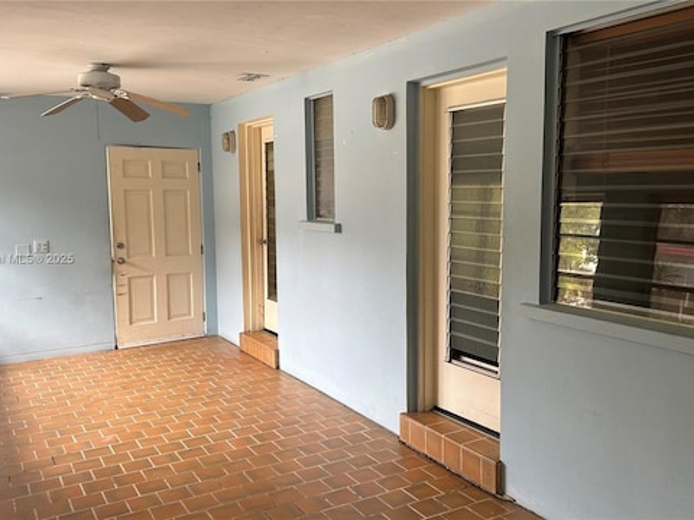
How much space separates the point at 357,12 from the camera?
298 cm

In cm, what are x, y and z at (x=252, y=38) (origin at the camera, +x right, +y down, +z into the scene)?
(-52, -122, 346)

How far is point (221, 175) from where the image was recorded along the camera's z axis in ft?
19.7

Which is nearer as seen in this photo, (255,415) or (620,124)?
(620,124)

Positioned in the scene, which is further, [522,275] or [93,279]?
[93,279]

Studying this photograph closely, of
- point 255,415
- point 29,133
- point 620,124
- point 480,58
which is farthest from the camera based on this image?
point 29,133

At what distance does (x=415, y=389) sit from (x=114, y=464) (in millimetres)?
1718

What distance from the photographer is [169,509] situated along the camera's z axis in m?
2.91

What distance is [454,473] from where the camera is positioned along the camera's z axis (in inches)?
127

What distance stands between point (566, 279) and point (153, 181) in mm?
4349

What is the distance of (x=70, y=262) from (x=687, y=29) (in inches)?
202

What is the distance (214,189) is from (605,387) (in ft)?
14.9

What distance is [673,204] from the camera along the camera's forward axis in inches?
91.9

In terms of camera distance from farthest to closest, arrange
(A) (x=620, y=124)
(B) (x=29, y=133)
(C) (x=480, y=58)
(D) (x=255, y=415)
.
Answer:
(B) (x=29, y=133) > (D) (x=255, y=415) > (C) (x=480, y=58) > (A) (x=620, y=124)

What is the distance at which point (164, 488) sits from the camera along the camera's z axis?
123 inches

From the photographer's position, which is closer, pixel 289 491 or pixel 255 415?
pixel 289 491

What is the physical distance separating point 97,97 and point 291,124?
1373 mm

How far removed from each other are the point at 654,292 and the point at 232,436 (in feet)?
8.18

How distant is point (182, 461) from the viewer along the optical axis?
343 cm

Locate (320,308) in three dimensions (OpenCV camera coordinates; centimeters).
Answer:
(-19, 35, 452)

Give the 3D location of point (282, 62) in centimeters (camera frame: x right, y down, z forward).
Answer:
(-43, -131, 416)

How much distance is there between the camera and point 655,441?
233cm

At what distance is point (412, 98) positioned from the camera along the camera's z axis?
351cm
